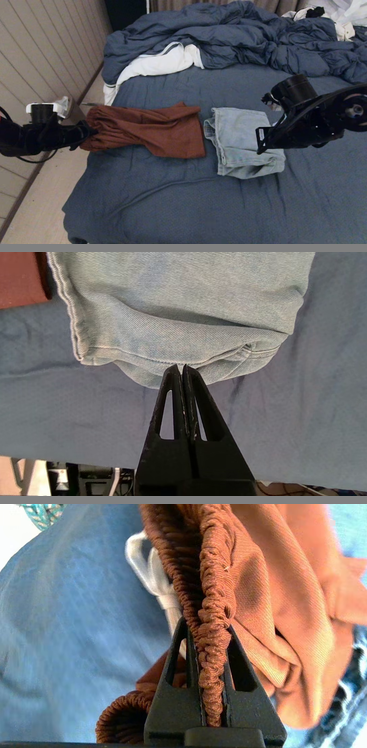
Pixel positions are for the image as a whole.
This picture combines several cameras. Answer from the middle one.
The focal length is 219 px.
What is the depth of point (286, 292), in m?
0.207
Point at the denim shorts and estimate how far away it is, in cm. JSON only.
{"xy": [181, 302], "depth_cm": 19.5}
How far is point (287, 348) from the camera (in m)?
0.291
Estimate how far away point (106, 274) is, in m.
0.199
